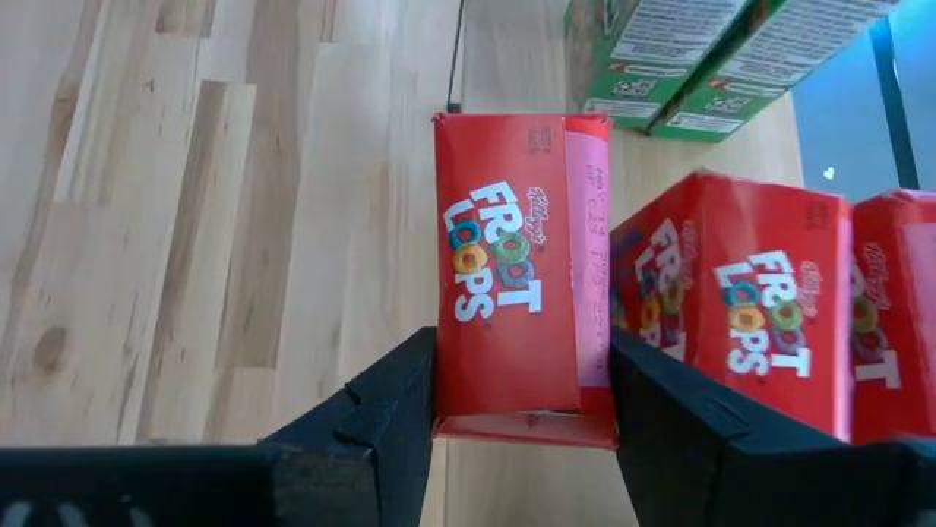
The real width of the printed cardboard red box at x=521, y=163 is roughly 0.034 meters.
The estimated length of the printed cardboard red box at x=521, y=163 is 0.069 meters.
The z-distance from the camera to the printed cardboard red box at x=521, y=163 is 0.103 meters.
